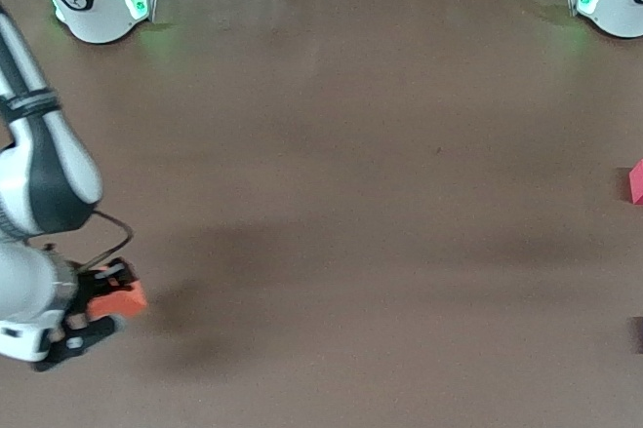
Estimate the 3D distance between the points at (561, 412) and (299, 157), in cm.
63.3
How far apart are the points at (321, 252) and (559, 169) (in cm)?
46.0
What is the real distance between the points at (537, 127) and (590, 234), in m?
0.23
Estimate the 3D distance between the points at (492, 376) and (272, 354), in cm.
36.2
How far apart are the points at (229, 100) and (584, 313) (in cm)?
75.7
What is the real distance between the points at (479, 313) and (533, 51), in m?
0.55
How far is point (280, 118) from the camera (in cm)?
122.7
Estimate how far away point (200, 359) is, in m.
1.07
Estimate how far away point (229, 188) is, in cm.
117.4
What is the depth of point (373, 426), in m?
1.02
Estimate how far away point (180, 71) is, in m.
1.27
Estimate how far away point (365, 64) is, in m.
1.26
